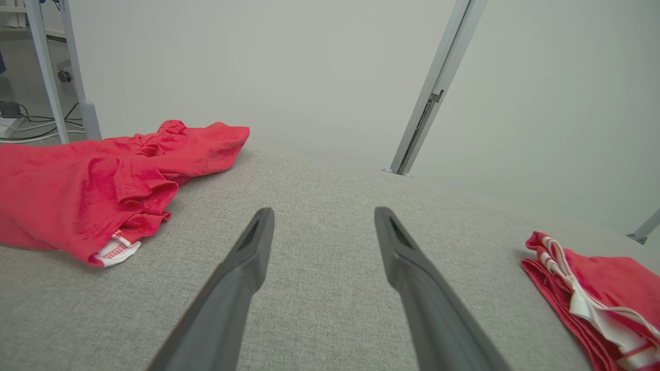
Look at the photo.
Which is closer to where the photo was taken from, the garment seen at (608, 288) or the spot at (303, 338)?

the spot at (303, 338)

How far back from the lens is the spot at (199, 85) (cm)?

approximately 71 centimeters

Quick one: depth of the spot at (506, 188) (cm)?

approximately 85 centimeters

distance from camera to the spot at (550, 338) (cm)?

approximately 22 centimeters

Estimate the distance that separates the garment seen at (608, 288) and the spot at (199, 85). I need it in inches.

approximately 36 inches

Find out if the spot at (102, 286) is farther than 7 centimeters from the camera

yes

